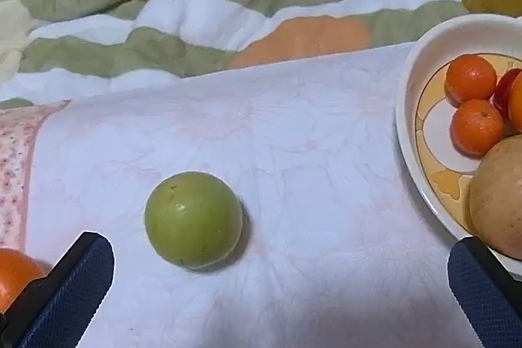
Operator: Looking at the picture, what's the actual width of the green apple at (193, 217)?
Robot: 5.2 cm
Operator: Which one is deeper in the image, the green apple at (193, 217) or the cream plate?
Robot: the cream plate
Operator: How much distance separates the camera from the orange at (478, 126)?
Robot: 22.9 cm
